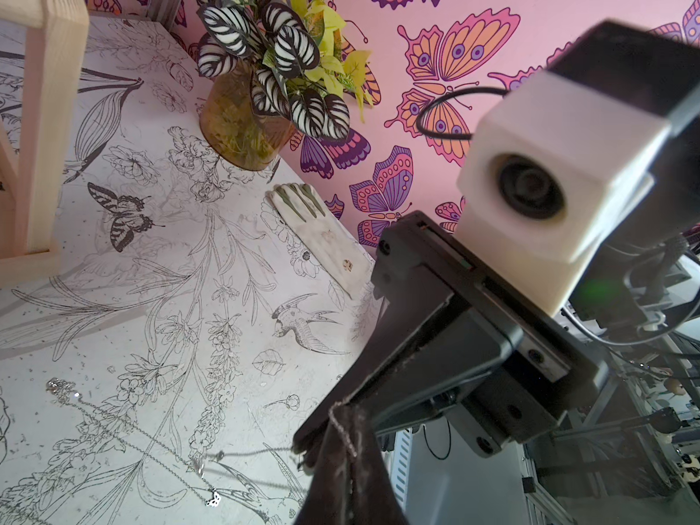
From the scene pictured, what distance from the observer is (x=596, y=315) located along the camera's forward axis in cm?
19.4

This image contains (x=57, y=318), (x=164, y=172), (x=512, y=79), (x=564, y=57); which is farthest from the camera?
(x=512, y=79)

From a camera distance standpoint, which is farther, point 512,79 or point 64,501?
point 512,79

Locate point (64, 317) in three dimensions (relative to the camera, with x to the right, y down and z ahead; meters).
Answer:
(-0.273, 0.049, 0.285)

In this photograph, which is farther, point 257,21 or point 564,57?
point 257,21

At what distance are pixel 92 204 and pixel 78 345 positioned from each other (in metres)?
0.159

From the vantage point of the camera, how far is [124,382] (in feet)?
0.961

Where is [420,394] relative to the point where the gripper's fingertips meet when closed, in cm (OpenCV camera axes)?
(2.4, -0.5, 0.9)

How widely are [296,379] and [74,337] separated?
25.0cm

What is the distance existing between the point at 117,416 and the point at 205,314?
0.129 meters

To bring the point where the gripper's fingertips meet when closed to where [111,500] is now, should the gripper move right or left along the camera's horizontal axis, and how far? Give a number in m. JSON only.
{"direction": "left", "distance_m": 0.201}

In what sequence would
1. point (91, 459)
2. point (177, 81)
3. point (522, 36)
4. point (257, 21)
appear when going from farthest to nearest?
point (177, 81) > point (522, 36) > point (257, 21) > point (91, 459)

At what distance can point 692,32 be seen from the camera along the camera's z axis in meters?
0.412

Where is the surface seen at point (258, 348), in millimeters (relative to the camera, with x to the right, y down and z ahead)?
(-125, 110, 406)

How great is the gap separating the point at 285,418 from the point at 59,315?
261mm

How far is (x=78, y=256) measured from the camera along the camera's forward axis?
1.033 feet

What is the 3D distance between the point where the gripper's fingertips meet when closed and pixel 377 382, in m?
0.018

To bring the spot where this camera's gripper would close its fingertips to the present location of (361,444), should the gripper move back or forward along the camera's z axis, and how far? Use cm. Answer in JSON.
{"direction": "back", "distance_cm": 1.9}

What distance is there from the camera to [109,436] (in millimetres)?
268

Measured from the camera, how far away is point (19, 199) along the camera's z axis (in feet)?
0.750

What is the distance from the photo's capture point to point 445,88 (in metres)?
0.539

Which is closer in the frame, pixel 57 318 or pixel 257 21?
pixel 57 318

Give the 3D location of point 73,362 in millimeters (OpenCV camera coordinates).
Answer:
(-255, 86, 274)

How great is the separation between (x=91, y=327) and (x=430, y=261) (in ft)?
1.117

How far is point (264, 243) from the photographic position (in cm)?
50.3

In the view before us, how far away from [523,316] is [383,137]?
1.852 feet

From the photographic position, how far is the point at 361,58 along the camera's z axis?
0.471 metres
